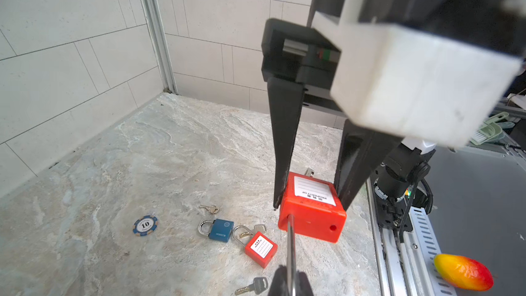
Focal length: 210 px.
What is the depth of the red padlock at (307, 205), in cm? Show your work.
Physical size ~ 3.8 cm
Edges: (282, 199), (346, 216)
Apparent size = sqrt((346 - 282)**2 + (216 - 199)**2) = 66 px
Distance = focal length * physical size / apparent size = 210 * 3.8 / 66 = 12.1 cm
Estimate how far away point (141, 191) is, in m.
0.443
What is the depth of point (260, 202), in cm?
45.6
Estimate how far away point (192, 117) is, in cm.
66.0
